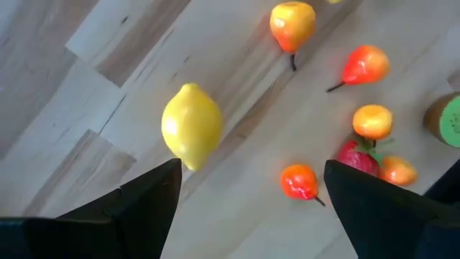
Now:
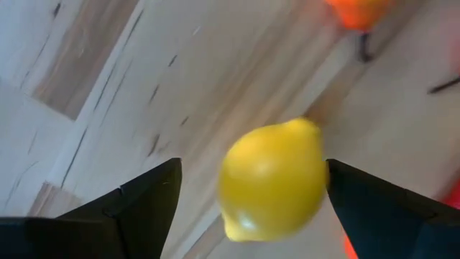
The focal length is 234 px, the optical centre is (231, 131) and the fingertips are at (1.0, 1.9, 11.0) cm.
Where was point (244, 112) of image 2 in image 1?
[226, 93]
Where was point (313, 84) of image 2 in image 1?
[265, 81]
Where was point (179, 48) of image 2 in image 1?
[192, 51]
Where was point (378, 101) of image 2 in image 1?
[300, 94]
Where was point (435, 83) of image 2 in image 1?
[329, 86]
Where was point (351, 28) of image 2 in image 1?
[285, 51]
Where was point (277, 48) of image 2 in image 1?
[246, 58]
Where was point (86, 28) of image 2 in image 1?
[139, 34]
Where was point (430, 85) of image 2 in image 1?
[327, 87]
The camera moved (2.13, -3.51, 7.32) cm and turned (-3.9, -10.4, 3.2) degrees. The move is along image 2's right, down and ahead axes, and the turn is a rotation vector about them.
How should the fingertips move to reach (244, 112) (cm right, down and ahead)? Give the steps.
Same point in image 1: (226, 93)
Lens distortion: small
With the camera's turn undone = (226, 93) rotated by (3.9, 10.4, -3.2) degrees = (266, 75)
Shift in y = 75 − 112 = -37 px
Pixels from centre = 75 − 131 = -56 px
Depth = (focal length × move down − pixels from centre × move ahead) ÷ shift = (234 × (-3.51) − (-56) × 7.32) ÷ (-37) = (-821.34 − (-409.92)) ÷ (-37) = -411.42 ÷ (-37) = 11.1 cm
Right of the camera = (x − centre x) × depth ÷ focal length = (244 − 231) × 11.1 ÷ 234 = 0.6 cm
Down from the camera = (y − centre y) × depth ÷ focal length = (112 − 131) × 11.1 ÷ 234 = -0.9 cm
Offset = (right, down, depth) − fingertips = (0.6, -0.9, 11.1) − (1.0, 1.9, 11.0) = (-0.4, -2.8, 0.1) cm
Between the fingers? no
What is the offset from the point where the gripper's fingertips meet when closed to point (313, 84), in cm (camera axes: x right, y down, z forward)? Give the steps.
Same point in image 1: (265, 81)
Lens distortion: small
With the camera's turn undone = (265, 81) rotated by (3.9, 10.4, -3.2) degrees = (308, 58)
Shift in y = 58 − 84 = -26 px
Pixels from centre = 58 − 131 = -73 px
Depth = (focal length × move down − pixels from centre × move ahead) ÷ shift = (234 × (-3.51) − (-73) × 7.32) ÷ (-26) = (-821.34 − (-534.36)) ÷ (-26) = -286.98 ÷ (-26) = 11.0 cm
Right of the camera = (x − centre x) × depth ÷ focal length = (313 − 231) × 11.0 ÷ 234 = 3.9 cm
Down from the camera = (y − centre y) × depth ÷ focal length = (84 − 131) × 11.0 ÷ 234 = -2.2 cm
Offset = (right, down, depth) − fingertips = (3.9, -2.2, 11.0) − (1.0, 1.9, 11.0) = (2.9, -4.1, 0.0) cm
Between the fingers? no
